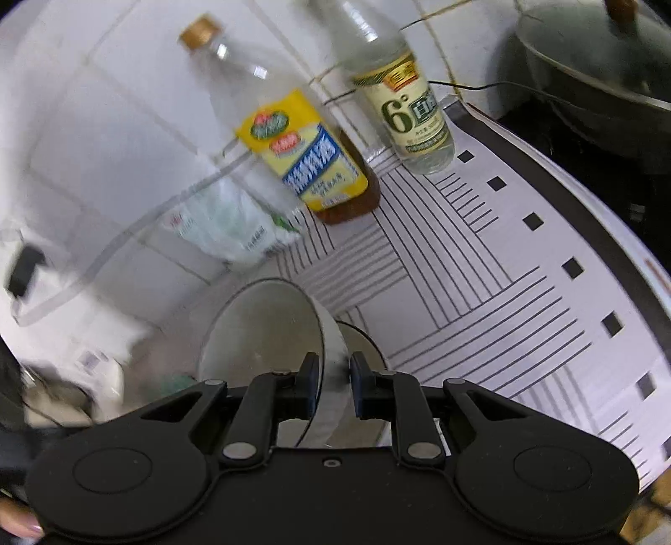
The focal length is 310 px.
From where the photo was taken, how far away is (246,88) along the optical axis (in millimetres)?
215

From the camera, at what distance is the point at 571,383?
164 millimetres

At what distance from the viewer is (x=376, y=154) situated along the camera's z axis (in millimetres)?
366

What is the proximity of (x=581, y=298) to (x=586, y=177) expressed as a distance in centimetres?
14.6

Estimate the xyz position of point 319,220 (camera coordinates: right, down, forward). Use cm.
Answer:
(-1.3, -8.5, 37.7)

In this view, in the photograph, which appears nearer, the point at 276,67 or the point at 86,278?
the point at 276,67

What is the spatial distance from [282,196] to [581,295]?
0.348 m

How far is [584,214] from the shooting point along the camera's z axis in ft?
0.658

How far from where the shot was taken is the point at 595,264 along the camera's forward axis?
0.183m

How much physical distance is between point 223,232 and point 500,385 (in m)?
0.311

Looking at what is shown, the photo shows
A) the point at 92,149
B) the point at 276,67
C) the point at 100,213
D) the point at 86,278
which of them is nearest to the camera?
the point at 276,67

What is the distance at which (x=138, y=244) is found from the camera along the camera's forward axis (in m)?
0.366

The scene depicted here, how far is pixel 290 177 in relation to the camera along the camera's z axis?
292 mm

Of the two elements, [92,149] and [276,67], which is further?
[92,149]

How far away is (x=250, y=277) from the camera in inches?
15.81

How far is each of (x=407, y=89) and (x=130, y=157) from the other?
0.980 feet

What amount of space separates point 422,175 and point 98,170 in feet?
1.223

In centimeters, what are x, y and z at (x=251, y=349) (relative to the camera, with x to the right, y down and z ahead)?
(-5.0, 3.8, 19.2)

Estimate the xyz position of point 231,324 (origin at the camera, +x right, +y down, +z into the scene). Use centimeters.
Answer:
(-6.3, 2.2, 19.0)

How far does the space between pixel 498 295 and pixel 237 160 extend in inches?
11.98

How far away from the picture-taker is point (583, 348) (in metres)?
0.169

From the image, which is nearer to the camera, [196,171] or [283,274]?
[196,171]

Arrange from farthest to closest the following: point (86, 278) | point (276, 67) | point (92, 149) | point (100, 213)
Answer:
point (86, 278) → point (100, 213) → point (92, 149) → point (276, 67)
